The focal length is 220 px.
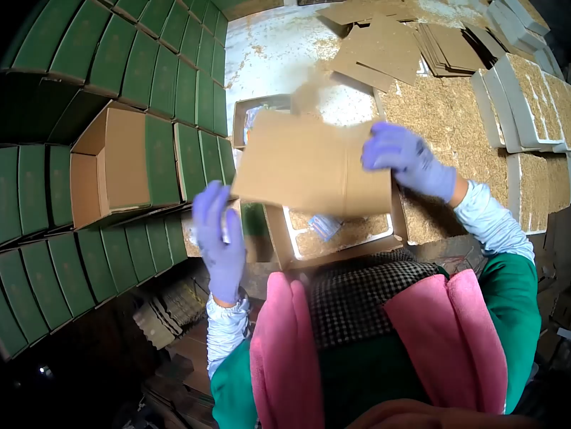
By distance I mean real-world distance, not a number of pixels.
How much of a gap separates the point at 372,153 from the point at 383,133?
3.7 centimetres

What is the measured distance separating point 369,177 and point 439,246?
1358 millimetres

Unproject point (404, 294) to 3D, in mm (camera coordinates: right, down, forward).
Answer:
(149, 104, 235)

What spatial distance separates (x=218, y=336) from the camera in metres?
0.34

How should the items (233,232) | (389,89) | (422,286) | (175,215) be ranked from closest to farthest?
(422,286) < (233,232) < (389,89) < (175,215)

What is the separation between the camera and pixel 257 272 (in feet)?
5.23

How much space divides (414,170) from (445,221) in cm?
36.6

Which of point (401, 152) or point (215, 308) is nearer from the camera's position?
point (401, 152)

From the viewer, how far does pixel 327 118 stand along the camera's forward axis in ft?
1.98

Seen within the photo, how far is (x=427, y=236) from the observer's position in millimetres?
501

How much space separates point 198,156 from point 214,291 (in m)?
0.34

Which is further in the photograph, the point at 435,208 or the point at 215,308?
the point at 435,208

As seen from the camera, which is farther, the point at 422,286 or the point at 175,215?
the point at 175,215

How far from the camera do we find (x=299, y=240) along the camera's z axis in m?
0.49

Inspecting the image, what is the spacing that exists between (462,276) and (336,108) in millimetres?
570

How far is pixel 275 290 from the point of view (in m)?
0.29

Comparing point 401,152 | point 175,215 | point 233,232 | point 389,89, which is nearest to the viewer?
point 401,152

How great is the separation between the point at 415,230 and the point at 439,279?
32.0cm

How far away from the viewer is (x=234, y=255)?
303 millimetres

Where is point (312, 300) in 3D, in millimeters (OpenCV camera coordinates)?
(38, 123, 294)

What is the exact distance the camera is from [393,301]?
23.7cm

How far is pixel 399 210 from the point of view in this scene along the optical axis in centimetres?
52.1

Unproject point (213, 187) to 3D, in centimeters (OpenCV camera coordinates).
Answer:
(-10.5, -3.8, 30.7)
